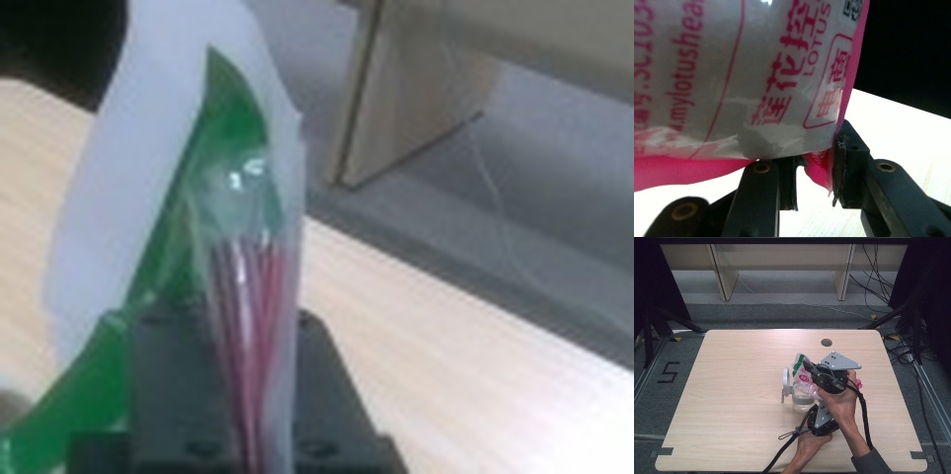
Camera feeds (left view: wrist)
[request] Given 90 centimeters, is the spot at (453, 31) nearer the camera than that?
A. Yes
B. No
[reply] B
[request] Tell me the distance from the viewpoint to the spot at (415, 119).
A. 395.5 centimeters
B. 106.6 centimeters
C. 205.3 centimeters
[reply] C
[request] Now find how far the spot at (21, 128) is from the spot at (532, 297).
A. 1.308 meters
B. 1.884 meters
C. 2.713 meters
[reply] A
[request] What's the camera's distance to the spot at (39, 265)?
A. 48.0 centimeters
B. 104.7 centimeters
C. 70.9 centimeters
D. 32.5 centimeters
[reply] A
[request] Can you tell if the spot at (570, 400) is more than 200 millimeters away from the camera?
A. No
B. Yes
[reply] B
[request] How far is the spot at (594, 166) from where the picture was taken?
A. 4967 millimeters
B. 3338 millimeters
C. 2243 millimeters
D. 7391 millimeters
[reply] C
